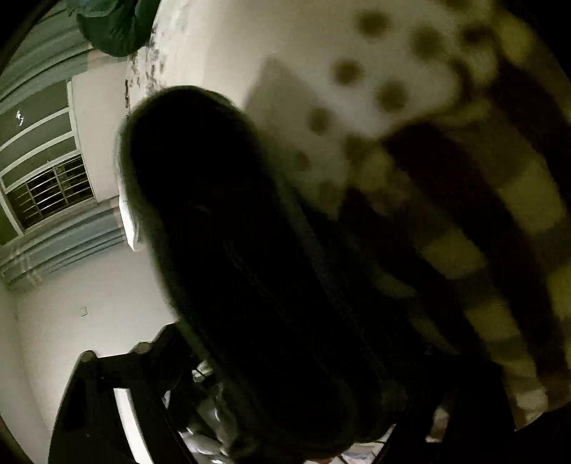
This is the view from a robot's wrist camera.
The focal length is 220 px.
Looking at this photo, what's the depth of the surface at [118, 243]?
69 in.
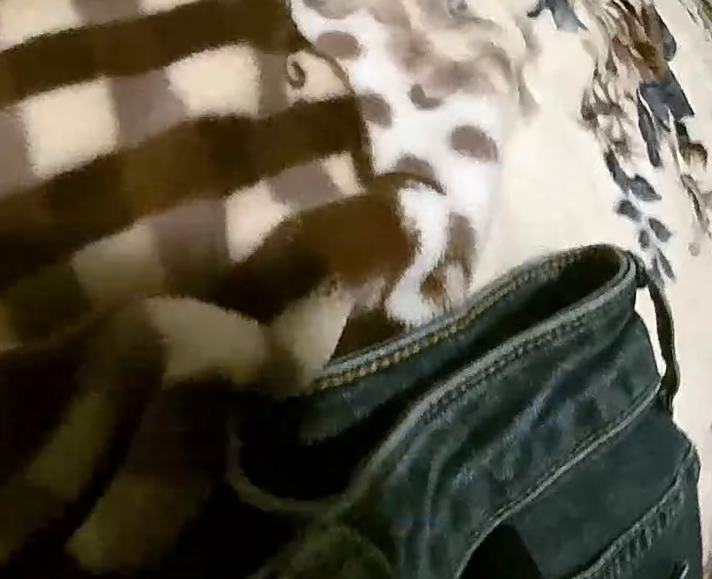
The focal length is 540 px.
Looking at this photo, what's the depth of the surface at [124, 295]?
3 in.
